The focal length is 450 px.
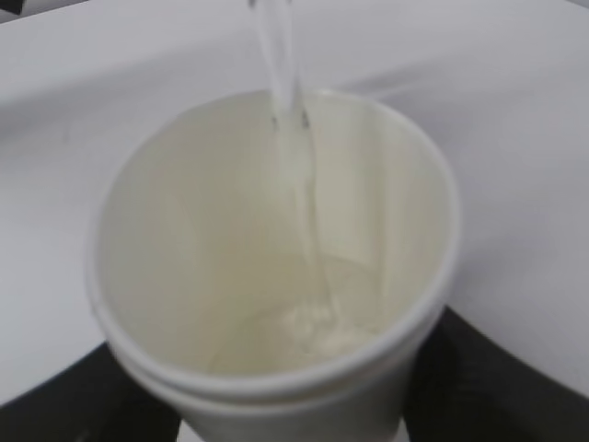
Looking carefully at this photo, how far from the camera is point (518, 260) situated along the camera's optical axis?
209 millimetres

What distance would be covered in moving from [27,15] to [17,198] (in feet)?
1.38

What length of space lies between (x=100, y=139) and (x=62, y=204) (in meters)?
0.07

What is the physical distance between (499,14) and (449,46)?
2.99 inches

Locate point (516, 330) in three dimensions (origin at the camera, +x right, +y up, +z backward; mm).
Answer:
(89, -51, -184)

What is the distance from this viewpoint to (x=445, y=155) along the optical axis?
0.27 m

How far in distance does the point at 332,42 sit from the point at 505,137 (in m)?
0.20

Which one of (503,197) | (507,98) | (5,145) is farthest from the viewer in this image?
(5,145)

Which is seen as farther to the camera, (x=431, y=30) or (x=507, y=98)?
(x=431, y=30)

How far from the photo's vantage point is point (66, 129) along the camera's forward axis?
0.36 meters

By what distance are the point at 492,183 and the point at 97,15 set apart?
1.713 feet

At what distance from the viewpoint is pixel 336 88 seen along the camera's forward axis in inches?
13.81

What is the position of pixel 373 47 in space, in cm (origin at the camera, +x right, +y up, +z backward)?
(6.7, 13.7, -39.4)

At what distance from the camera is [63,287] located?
233 mm

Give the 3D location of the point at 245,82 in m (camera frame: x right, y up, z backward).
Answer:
(-0.043, 0.102, -0.378)

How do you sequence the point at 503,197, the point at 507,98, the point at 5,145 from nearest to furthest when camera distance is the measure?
the point at 503,197 → the point at 507,98 → the point at 5,145

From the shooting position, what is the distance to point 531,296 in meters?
0.19

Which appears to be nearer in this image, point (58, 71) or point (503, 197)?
point (503, 197)

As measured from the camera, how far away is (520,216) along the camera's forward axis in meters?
0.23

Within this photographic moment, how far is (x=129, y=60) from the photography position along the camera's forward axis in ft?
1.45

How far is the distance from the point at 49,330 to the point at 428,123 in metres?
0.25

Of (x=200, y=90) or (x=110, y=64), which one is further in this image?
(x=110, y=64)

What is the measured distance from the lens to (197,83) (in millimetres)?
387
